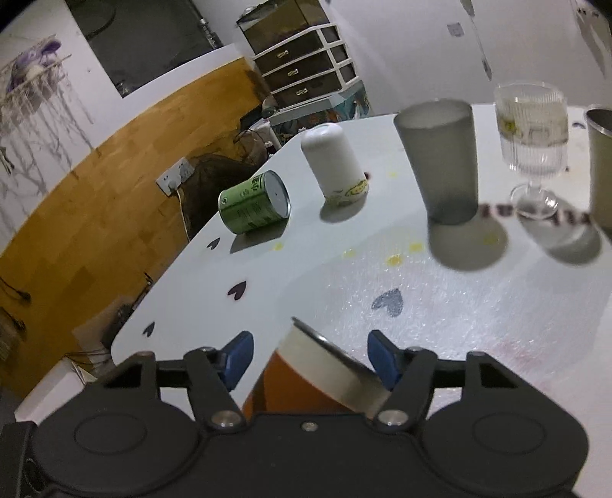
I want to know how far the spot at column 474, row 160 is from the camera. Answer: 8.5 inches
Figure out whether the spot at column 410, row 59 or the spot at column 370, row 256 is nearer the camera. Answer: the spot at column 370, row 256
depth check: the spot at column 155, row 66 vs the spot at column 405, row 327, which is farther Answer: the spot at column 155, row 66
